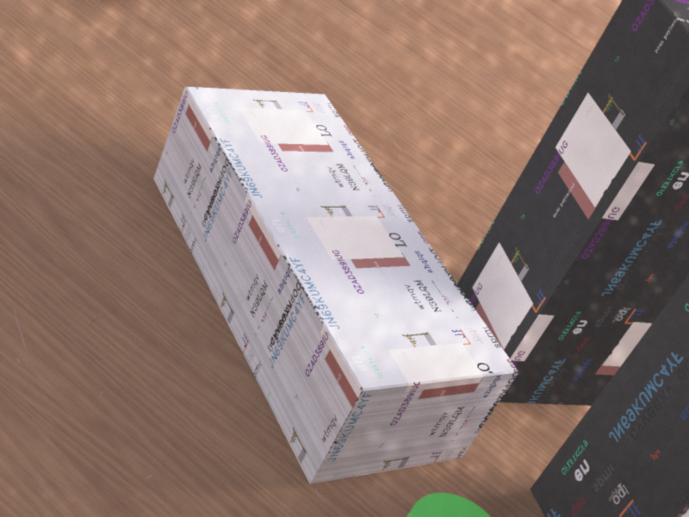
The box @ (328,284) and the surface at (623,307) sit about 15 cm from each other.
The box @ (328,284) sits 50 cm from the camera.
Of the surface at (198,36) and the surface at (623,307), the one with the larger depth is the surface at (198,36).
Measured from the camera, the surface at (514,251) is 57 cm away.
The surface at (573,425) lies at roughly 60 cm from the camera.
